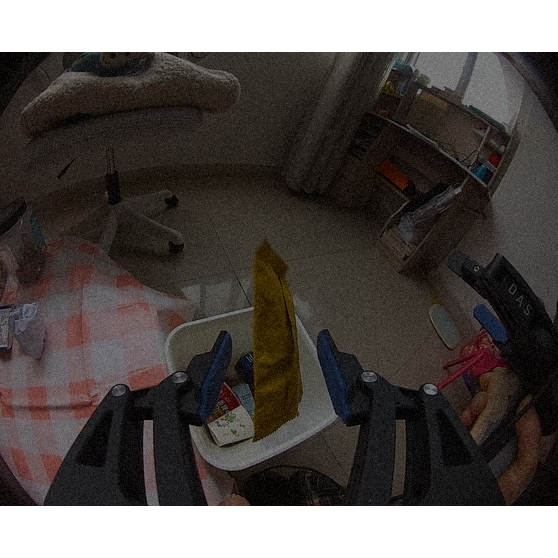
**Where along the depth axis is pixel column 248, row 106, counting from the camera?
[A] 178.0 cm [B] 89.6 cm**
[B] 89.6 cm

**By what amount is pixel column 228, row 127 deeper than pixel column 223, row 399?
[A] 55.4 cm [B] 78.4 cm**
[A] 55.4 cm

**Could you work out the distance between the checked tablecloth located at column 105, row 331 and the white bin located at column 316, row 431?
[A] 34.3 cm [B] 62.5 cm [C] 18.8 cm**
[A] 34.3 cm

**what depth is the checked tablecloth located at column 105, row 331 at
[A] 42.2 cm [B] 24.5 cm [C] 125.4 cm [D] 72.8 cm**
[B] 24.5 cm

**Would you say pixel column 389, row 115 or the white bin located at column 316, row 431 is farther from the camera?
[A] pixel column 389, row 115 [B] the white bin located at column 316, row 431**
[A] pixel column 389, row 115

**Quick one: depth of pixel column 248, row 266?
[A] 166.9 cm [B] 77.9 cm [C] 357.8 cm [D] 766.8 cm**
[B] 77.9 cm

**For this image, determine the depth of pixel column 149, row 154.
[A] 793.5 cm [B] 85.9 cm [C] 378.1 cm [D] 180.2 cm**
[B] 85.9 cm

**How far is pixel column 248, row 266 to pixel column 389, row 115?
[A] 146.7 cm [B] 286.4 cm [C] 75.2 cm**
[A] 146.7 cm

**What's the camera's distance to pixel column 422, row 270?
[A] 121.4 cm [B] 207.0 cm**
[A] 121.4 cm

